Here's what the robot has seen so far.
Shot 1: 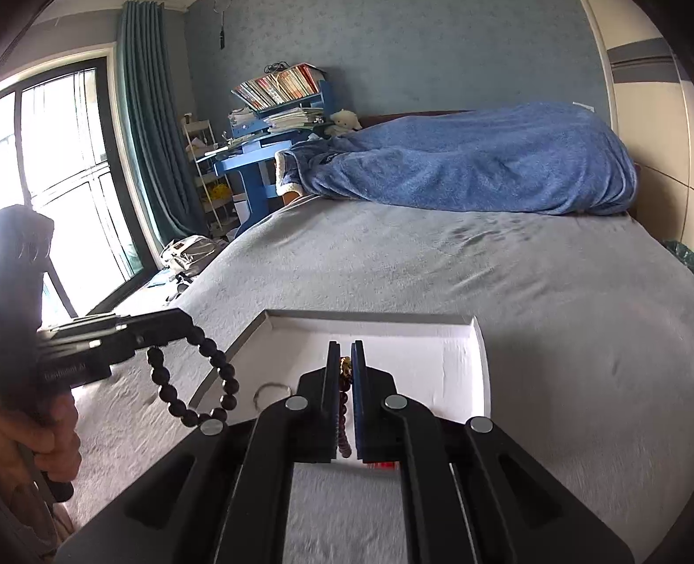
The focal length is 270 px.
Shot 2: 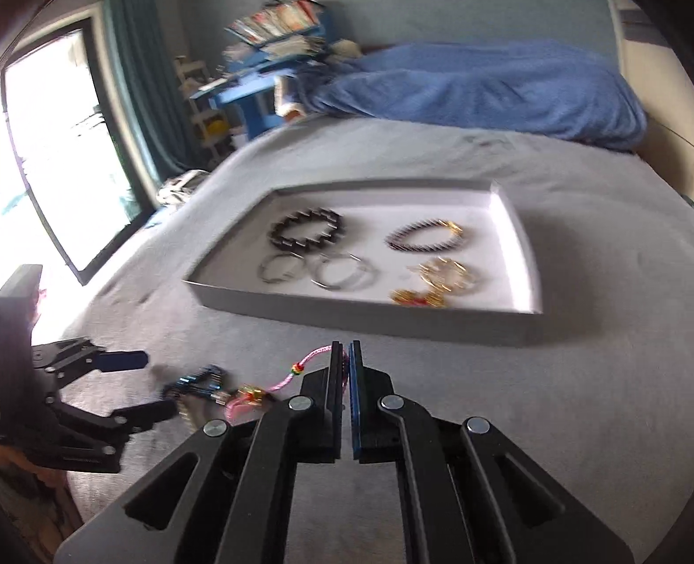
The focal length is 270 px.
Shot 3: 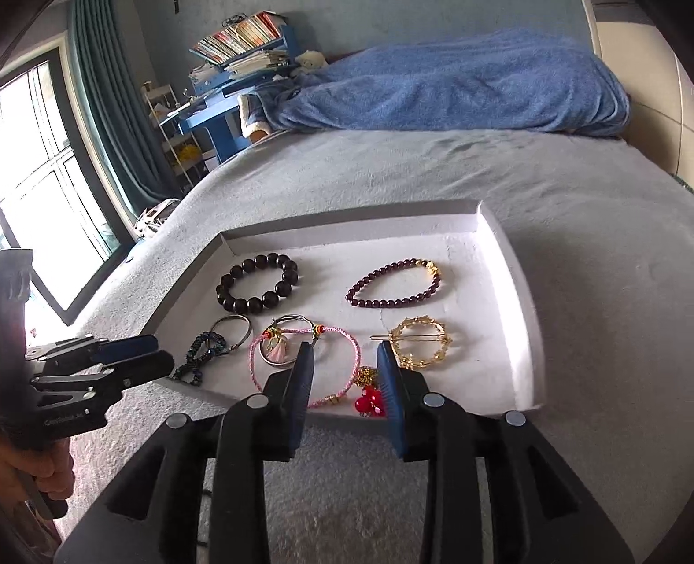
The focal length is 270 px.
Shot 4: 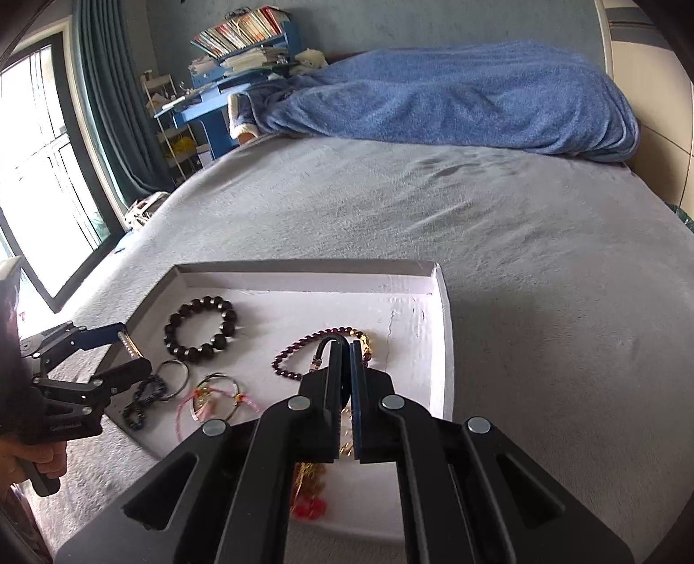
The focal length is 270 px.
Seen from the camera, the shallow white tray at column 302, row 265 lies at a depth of 9.3 inches.
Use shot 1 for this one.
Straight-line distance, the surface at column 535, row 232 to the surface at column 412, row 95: 50.4 inches.
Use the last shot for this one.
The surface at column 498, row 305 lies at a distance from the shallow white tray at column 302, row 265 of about 7.0 inches.
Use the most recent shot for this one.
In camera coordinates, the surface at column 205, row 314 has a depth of 10.0 inches.
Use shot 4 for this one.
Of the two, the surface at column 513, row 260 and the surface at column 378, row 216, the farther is the surface at column 378, row 216.
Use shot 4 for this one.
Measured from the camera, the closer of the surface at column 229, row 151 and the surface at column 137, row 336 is the surface at column 137, row 336.
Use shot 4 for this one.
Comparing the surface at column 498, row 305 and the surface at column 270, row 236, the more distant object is the surface at column 270, row 236.
